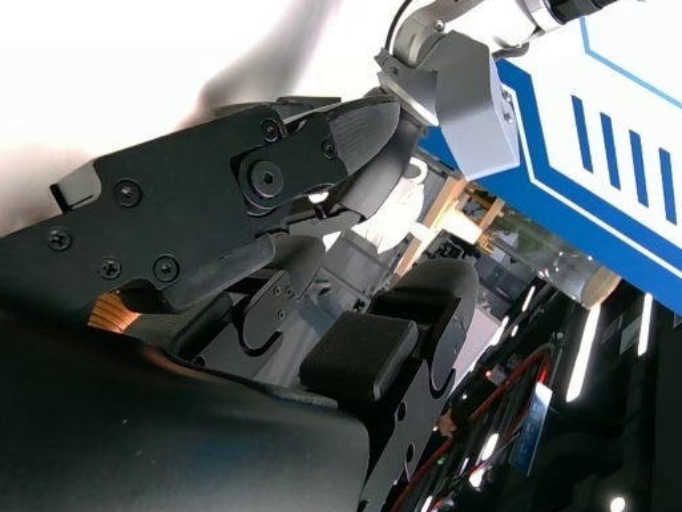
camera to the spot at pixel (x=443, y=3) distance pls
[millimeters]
Around 344 mm.

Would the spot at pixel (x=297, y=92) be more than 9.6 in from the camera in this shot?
Yep.

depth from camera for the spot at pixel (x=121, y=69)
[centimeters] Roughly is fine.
Around 25 cm.

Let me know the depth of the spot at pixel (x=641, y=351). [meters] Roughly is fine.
Around 3.40 m.

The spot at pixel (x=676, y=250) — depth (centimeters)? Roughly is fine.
Around 102 cm.

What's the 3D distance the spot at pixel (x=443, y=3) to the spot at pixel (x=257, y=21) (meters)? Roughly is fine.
Around 0.12 m.

